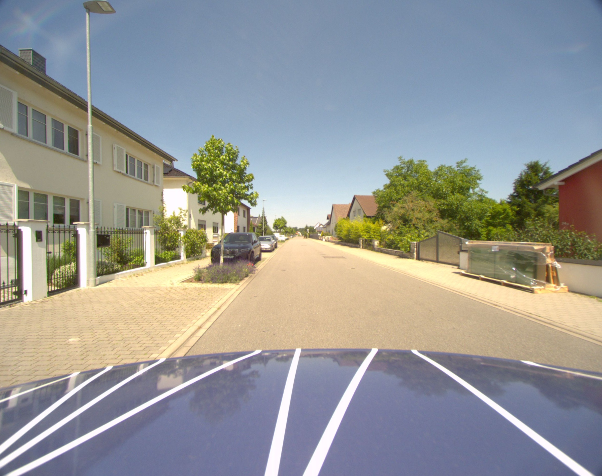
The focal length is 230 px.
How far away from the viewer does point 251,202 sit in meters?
8.38

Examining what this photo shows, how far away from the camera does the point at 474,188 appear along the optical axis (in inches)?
902

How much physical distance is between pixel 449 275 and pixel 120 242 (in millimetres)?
13587

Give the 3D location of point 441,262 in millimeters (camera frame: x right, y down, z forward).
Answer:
(6452, 1144, 10505)

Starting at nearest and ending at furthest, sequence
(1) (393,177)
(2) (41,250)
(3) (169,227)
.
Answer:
(2) (41,250) → (3) (169,227) → (1) (393,177)

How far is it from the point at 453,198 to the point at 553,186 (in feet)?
40.1

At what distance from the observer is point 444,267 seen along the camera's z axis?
10.3 meters

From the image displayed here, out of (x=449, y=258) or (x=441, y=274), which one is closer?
(x=441, y=274)

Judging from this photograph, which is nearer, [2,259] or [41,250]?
[41,250]

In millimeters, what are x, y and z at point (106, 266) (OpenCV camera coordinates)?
(-6384, 936, 7353)

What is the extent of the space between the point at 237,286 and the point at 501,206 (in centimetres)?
3344

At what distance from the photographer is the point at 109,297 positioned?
235 inches

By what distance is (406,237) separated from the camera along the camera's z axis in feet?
48.5

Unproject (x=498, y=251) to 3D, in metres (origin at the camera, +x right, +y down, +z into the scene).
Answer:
(5.74, 0.40, 6.64)

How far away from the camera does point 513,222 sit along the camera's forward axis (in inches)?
1202

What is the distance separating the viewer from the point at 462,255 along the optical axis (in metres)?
8.97

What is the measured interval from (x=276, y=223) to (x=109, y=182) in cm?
3502

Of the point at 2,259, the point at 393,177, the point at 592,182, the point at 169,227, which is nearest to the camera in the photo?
the point at 2,259

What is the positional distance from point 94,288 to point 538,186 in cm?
1721

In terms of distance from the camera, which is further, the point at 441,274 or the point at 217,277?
the point at 441,274

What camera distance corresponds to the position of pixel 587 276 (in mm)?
5254

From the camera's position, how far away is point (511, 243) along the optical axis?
23.9 ft

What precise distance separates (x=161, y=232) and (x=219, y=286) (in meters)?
7.53
